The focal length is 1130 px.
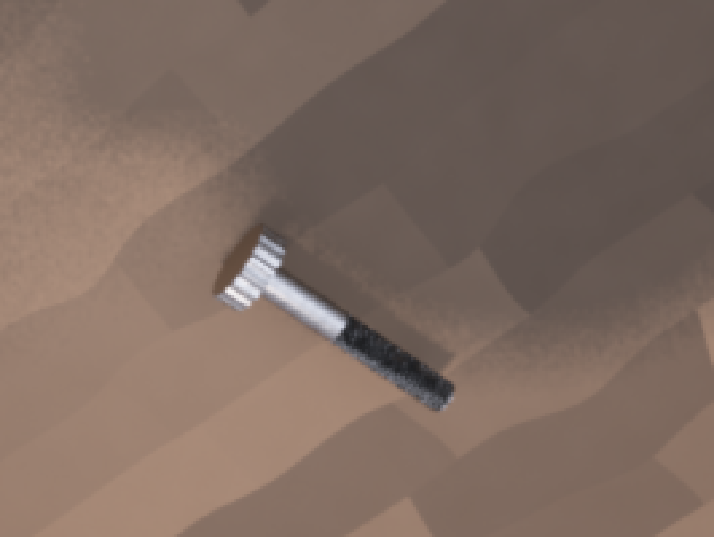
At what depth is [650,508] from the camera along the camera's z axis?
0.597 ft

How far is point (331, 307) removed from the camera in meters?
0.156

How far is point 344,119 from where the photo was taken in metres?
0.151

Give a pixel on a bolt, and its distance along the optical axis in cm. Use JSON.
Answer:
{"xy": [363, 342], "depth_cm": 15.7}

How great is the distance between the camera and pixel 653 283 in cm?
16.5
